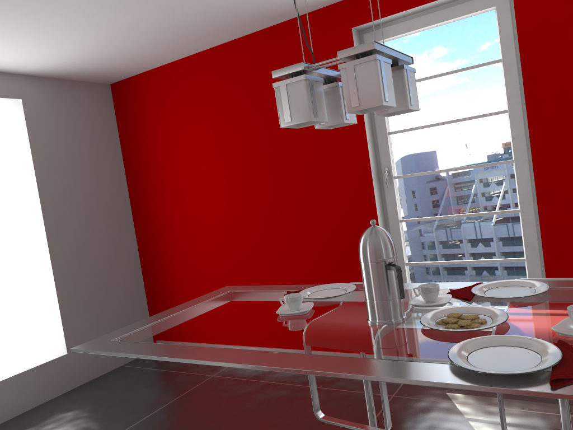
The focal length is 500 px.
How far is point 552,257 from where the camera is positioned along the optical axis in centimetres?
291

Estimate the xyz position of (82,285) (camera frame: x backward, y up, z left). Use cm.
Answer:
(-428, -61, 176)

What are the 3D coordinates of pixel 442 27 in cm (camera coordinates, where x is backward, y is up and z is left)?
(-319, 121, -100)

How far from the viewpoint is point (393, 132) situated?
3.44 m

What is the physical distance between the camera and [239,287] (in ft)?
7.18

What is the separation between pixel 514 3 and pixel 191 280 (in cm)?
326

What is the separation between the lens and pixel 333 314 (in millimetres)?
1539

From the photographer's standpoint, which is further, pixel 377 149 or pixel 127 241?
pixel 127 241

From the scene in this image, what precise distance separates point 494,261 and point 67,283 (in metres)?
3.34

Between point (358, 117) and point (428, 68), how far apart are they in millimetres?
551

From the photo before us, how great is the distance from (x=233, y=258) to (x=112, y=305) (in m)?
1.26

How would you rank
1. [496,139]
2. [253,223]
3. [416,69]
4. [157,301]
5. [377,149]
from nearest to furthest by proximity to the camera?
[496,139], [416,69], [377,149], [253,223], [157,301]

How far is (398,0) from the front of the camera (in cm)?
319

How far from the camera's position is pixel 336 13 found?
3.42 m

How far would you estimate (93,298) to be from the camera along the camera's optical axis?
4.35 meters

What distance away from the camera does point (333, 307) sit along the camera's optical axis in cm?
162

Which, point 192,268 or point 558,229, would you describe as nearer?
point 558,229

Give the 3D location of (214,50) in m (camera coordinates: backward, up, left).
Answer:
(-4.02, 1.33, 0.59)

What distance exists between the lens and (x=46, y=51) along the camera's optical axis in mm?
3537

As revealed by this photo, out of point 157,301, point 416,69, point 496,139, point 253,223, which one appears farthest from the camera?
point 157,301

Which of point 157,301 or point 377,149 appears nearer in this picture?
point 377,149

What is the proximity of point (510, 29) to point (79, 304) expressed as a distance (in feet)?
12.6

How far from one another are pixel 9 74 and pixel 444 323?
155 inches
